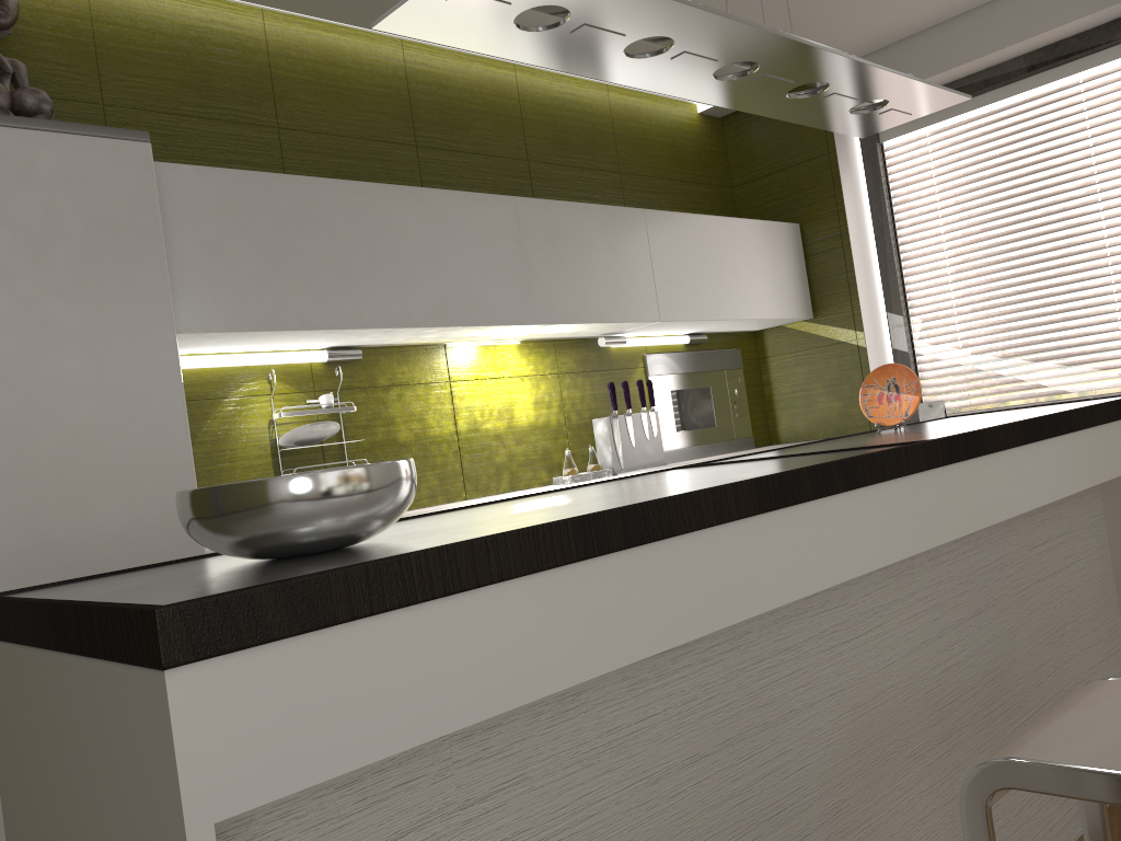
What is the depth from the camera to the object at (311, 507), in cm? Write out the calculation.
Opposite edges: (180, 524), (416, 487)
True size across the view ~ 32.1 cm
Apparent size = sqrt((416 - 180)**2 + (524 - 487)**2) = 239 px
Focal length ~ 970 px
Depth = focal length * true size / apparent size = 970 * 32.1 / 239 = 130.3 cm
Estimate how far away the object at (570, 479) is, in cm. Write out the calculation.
Opposite edges: (552, 483), (592, 476)
True size across the view ~ 14.8 cm
Apparent size = sqrt((592 - 552)**2 + (483 - 476)**2) = 41 px
Depth = focal length * true size / apparent size = 970 * 14.8 / 41 = 350.1 cm
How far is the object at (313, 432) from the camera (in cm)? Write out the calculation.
Opposite edges: (279, 444), (340, 425)
True size across the view ~ 18.7 cm
Apparent size = sqrt((340 - 279)**2 + (444 - 425)**2) = 64 px
Depth = focal length * true size / apparent size = 970 * 18.7 / 64 = 283.4 cm
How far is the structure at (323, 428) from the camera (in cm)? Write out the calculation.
Opposite edges: (338, 365), (337, 467)
True size across the view ~ 30.8 cm
Apparent size = sqrt((338 - 337)**2 + (467 - 365)**2) = 102 px
Depth = focal length * true size / apparent size = 970 * 30.8 / 102 = 292.9 cm
